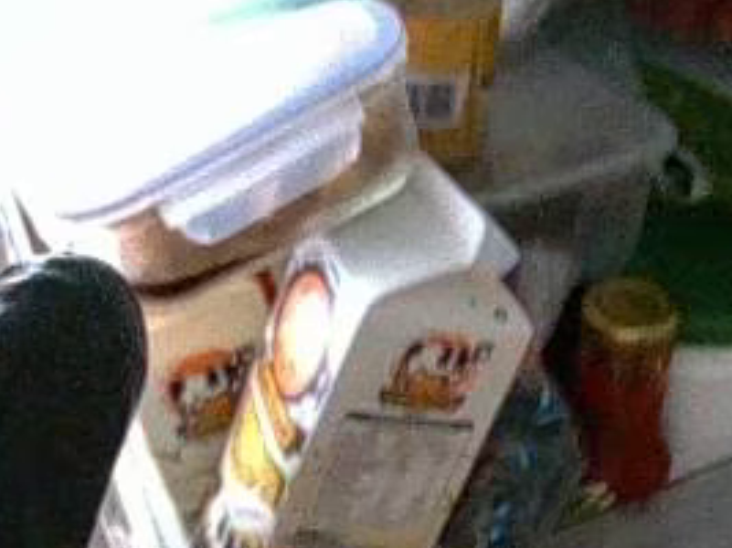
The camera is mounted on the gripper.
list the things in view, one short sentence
Two white cartons with orange logos, a clip-lid food container, a red jar, a yellow item with a barcode label, a translucent plastic bin and a black rounded object at the left edge.
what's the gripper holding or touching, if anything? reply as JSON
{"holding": null, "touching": "unclear"}
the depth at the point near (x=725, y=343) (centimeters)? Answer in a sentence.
In camera coordinates, the point near (x=725, y=343) has a depth of 48.4cm.
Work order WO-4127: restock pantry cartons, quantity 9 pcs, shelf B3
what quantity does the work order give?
9 pcs
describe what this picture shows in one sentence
A blurry close-up of a cluttered spot where printed cartons sit among a clip-lid container, a jar and a plastic bin, with bright glare at the upper left.
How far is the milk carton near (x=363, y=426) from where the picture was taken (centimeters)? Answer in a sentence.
Looking through the camera, the milk carton near (x=363, y=426) is about 41.3cm away.
